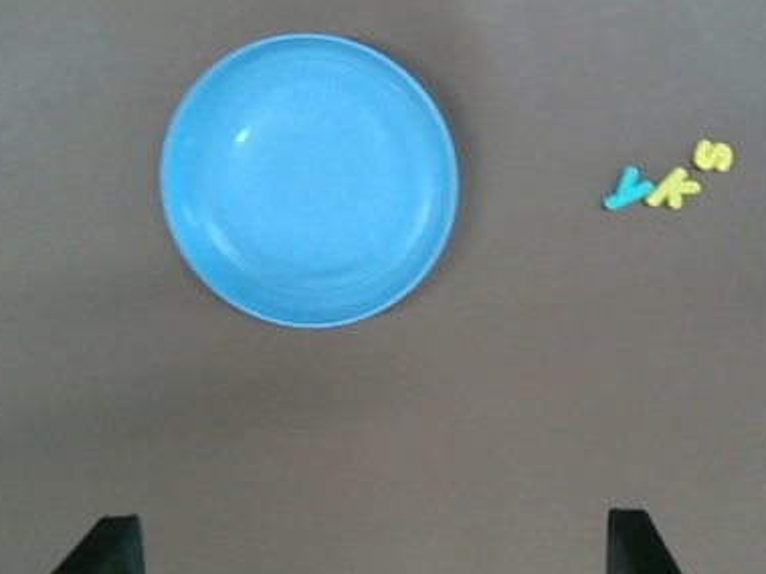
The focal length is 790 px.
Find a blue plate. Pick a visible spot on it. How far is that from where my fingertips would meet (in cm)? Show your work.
Where the fingertips would meet: pixel (379, 527), depth ≈ 16.4 cm
Blue plate: pixel (308, 156), depth ≈ 53.8 cm
Forward = object depth - fingertip depth = 53.8 - 16.4 = 37.4 cm
Right of the fingertips ≈ -7.2 cm
Down from the fingertips ≈ -11.3 cm
Straight-line distance = sqrt(forward^2 + right^2 + down^2) = sqrt(37.4^2 + (-7.2)^2 + (-11.3)^2) = 39.7 cm
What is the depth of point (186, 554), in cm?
59.7
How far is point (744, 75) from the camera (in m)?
0.53
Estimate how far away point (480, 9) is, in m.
0.53
